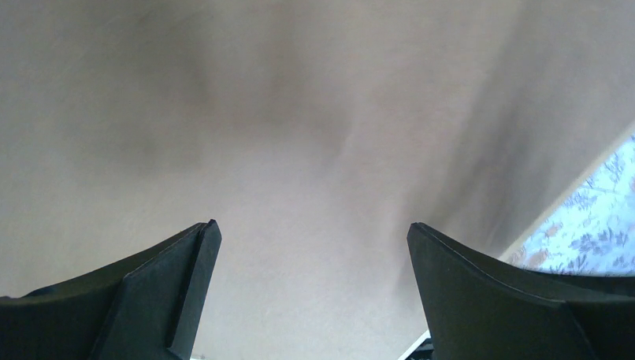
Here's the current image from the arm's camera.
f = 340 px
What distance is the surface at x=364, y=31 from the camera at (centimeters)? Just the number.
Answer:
17.5
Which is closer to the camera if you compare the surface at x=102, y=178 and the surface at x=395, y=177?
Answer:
surface at x=102, y=178
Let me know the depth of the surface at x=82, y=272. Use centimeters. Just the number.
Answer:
18.4
